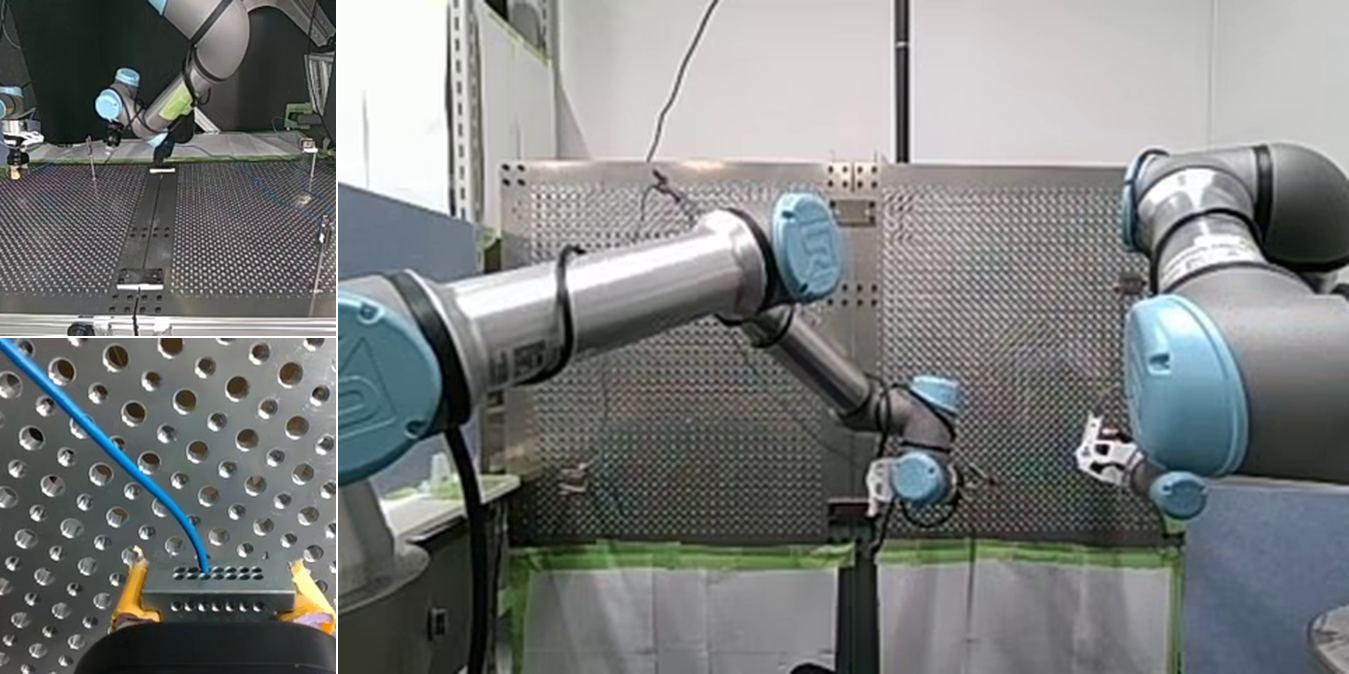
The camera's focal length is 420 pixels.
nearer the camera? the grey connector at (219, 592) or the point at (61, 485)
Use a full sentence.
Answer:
Comparing how far the grey connector at (219, 592) and the point at (61, 485) are from the camera, the nearer is the grey connector at (219, 592).
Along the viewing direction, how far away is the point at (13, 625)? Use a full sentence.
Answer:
From where the picture was taken, the point at (13, 625) is about 0.208 meters away.
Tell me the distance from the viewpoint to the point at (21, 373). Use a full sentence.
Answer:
Relative to the camera, the point at (21, 373) sits at a depth of 0.158 meters.
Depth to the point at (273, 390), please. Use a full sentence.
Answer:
From where the picture was taken, the point at (273, 390) is about 0.158 meters away.
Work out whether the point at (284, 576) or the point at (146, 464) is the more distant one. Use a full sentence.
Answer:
Depth comparison of the point at (284, 576) and the point at (146, 464): the farther is the point at (146, 464).
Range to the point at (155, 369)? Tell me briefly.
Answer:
The point at (155, 369) sits 0.156 meters from the camera.
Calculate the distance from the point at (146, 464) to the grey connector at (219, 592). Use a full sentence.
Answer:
The grey connector at (219, 592) lies at a distance from the point at (146, 464) of about 0.080 meters.
